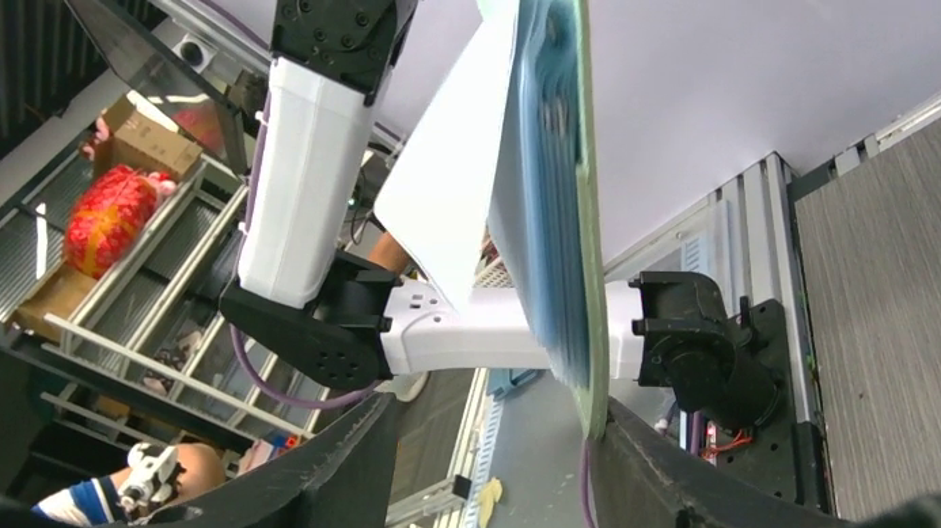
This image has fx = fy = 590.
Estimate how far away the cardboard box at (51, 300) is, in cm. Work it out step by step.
Physical span ≈ 39.2 cm
Edges: (33, 330), (73, 268)
Span in the image = √((73 − 33)² + (330 − 268)²) = 74 px
Depth = focal length × physical span ÷ span in the image = 590 × 39.2 ÷ 74 = 312.5 cm
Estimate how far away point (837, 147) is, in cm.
62.7
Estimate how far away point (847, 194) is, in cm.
53.1
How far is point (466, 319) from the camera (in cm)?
43.7
